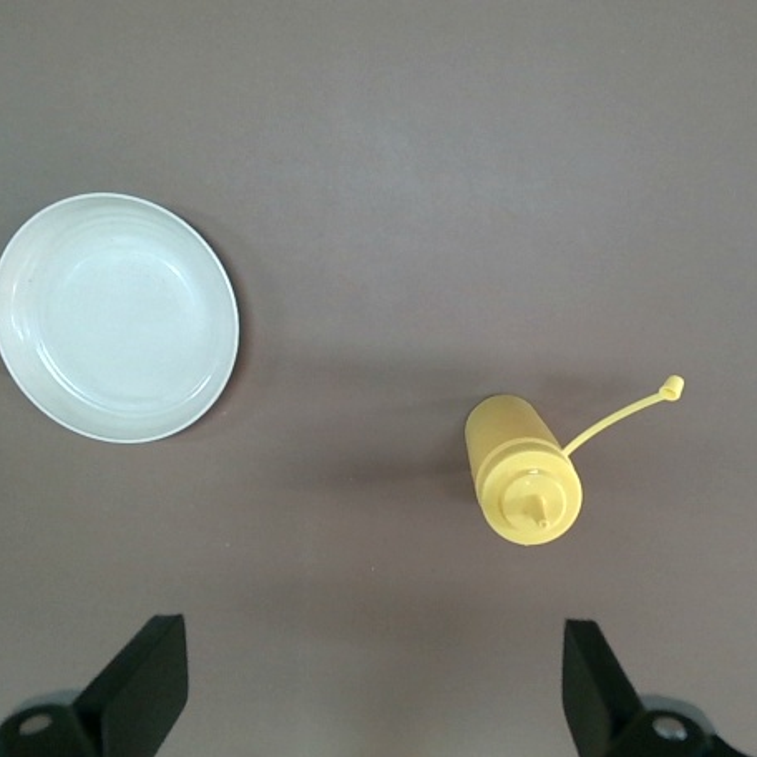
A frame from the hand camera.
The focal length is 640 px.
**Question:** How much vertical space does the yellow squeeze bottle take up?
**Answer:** about 183 mm

